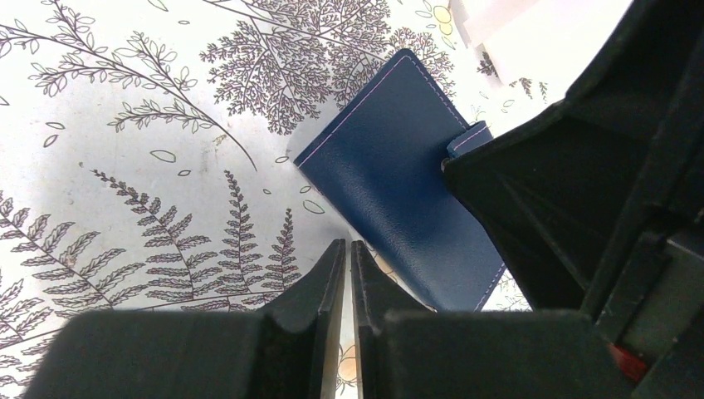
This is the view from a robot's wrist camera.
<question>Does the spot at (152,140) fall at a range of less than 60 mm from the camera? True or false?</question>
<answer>False</answer>
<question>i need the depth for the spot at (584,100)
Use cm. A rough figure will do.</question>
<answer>The camera is 7 cm from the spot at (584,100).</answer>
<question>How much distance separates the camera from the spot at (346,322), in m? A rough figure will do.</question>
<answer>I'd say 0.15 m.</answer>
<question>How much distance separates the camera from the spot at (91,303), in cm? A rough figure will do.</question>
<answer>About 12 cm.</answer>
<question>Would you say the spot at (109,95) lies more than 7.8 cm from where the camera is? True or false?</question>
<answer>True</answer>
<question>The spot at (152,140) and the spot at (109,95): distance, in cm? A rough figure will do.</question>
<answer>About 2 cm.</answer>
